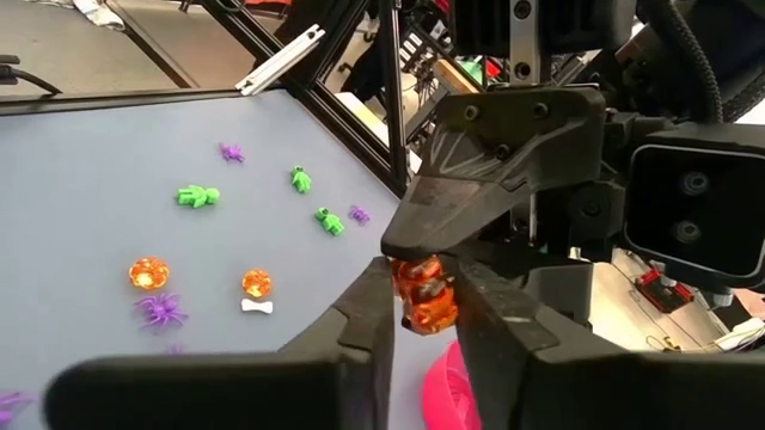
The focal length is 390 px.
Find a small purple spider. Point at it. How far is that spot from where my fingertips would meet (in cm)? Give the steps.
Where the fingertips would meet: pixel (417, 281), depth ≈ 10.9 cm
Small purple spider: pixel (158, 306), depth ≈ 26.1 cm
Forward = object depth - fingertip depth = 26.1 - 10.9 = 15.2 cm
Right of the fingertips ≈ -16.1 cm
Down from the fingertips ≈ 4.3 cm
Distance = √(forward² + right² + down²) = √(15.2² + (-16.1)² + 4.3²) = 22.6 cm
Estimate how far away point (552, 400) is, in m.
0.052
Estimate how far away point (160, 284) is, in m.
0.271
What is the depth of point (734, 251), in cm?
12.9
